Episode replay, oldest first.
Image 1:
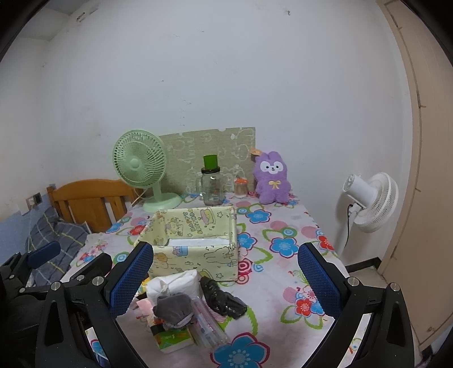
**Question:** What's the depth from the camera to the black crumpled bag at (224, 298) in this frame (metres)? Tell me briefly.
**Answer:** I'd estimate 0.23 meters.

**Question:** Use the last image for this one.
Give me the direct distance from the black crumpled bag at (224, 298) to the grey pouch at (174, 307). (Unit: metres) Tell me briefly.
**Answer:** Around 0.08 meters.

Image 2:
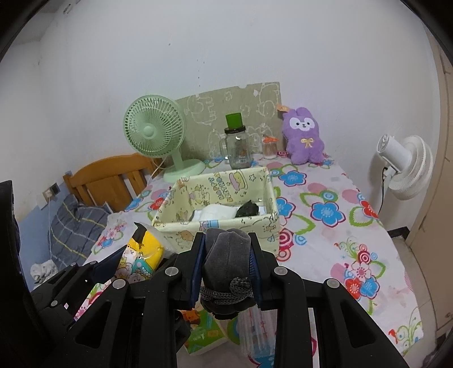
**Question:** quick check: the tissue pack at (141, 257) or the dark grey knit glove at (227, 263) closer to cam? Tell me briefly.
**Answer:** Pretty sure it's the dark grey knit glove.

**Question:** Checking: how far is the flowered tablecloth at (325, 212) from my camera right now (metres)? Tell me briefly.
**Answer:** I'd estimate 0.33 meters.

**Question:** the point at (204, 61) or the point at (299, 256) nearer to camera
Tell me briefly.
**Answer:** I'd say the point at (299, 256).

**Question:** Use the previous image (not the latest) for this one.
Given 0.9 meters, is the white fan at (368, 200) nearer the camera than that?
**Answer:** yes

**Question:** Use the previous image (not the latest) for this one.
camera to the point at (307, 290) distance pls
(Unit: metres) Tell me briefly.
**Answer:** The point at (307, 290) sits about 0.27 meters away.

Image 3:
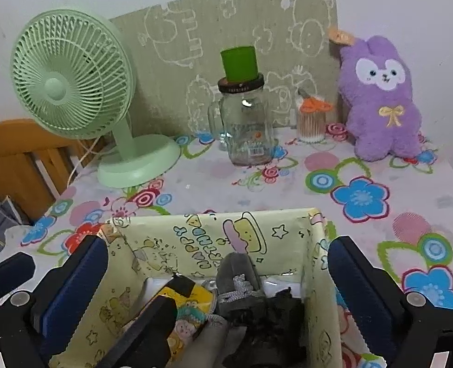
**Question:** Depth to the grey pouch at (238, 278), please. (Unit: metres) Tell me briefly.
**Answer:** It's 0.21 meters away.

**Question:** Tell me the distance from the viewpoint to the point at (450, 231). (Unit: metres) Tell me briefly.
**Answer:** 0.27 meters, roughly.

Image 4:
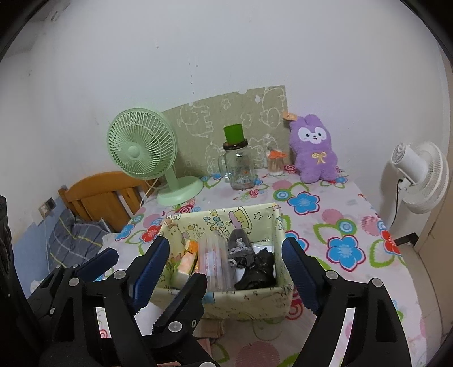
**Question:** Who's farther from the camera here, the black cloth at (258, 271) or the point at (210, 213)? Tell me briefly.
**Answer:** Farther: the point at (210, 213)

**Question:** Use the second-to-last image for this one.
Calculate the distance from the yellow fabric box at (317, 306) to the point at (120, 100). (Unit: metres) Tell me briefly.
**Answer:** About 0.36 meters apart.

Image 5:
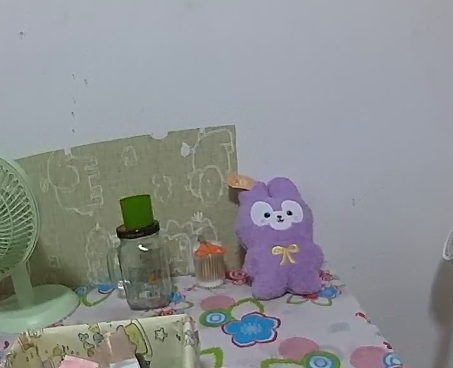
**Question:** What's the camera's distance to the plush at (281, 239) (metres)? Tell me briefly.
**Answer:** The depth is 0.63 meters.

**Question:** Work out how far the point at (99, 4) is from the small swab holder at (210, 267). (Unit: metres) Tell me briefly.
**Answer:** I get 0.54 meters.

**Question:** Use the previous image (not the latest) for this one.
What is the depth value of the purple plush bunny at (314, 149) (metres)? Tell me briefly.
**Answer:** Approximately 0.43 meters.

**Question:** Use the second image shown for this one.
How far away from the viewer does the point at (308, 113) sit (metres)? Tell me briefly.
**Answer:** Its depth is about 0.54 meters.

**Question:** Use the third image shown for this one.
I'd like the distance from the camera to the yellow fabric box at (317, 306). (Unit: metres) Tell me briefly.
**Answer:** Close to 0.17 meters.

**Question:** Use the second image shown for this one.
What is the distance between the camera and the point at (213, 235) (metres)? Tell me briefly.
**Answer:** The camera is 0.11 meters from the point at (213, 235).

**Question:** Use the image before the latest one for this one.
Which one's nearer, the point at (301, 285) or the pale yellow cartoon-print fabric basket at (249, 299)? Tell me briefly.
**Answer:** The point at (301, 285) sits closer.

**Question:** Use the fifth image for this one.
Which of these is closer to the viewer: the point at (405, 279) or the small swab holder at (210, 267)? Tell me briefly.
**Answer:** That would be the small swab holder at (210, 267).

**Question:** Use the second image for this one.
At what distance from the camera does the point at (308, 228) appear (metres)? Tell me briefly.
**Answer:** It's about 0.31 meters away.

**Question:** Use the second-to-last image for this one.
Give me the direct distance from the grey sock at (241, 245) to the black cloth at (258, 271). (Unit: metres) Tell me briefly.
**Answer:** About 0.05 meters apart.

